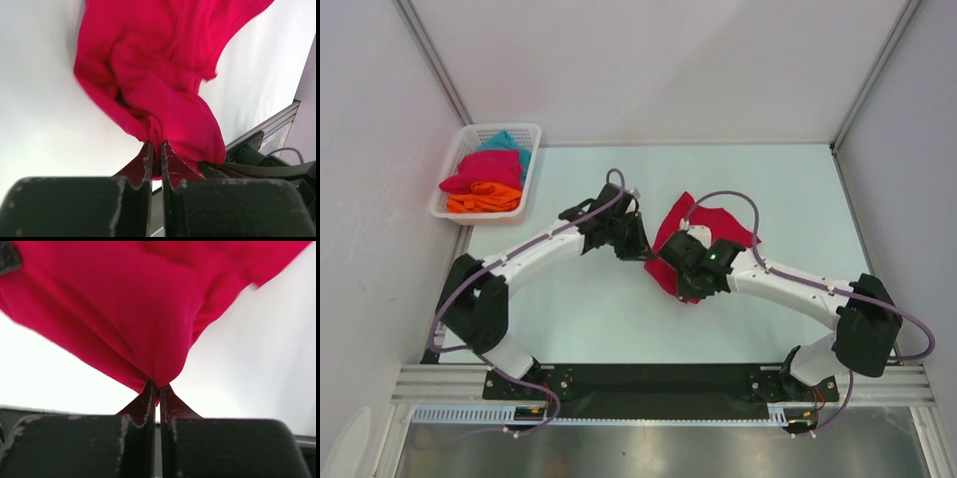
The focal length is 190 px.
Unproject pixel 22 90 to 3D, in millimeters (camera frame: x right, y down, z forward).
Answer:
(-129, -27, 180)

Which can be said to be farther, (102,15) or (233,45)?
(233,45)

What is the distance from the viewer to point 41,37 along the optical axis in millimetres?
171

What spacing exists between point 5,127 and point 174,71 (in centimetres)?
19.8

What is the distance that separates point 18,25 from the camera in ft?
0.52

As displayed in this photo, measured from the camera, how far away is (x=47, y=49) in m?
0.18

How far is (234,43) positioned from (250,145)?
0.968ft

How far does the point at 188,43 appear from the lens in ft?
0.84

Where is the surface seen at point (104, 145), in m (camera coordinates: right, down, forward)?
(-0.075, 0.034, 0.260)

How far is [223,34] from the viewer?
0.28 metres

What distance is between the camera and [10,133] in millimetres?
189

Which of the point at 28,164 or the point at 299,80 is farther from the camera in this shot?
the point at 299,80

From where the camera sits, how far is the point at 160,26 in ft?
0.74

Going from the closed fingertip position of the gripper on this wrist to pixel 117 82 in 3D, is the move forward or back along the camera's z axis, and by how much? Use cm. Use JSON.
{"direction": "forward", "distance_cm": 6.8}

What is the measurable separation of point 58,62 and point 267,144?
2.078ft

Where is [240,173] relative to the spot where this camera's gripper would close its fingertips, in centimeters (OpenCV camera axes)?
(8.7, 3.8, 5.2)

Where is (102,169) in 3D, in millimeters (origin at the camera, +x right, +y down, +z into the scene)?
(-82, 71, 277)

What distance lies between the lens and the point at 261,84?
442 mm

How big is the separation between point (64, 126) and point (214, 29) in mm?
236

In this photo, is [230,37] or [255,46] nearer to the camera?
[230,37]

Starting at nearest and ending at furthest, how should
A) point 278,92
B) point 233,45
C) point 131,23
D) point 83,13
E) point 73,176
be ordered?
point 83,13 < point 131,23 < point 73,176 < point 233,45 < point 278,92

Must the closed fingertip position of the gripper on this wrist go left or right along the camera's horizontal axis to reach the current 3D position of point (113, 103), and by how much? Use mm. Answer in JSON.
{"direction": "left", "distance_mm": 49}

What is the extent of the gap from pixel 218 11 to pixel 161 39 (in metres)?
0.10

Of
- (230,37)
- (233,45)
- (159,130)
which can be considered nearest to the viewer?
(159,130)

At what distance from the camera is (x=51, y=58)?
7.19 inches

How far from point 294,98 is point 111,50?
662 mm

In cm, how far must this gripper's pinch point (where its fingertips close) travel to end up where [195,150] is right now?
7.4
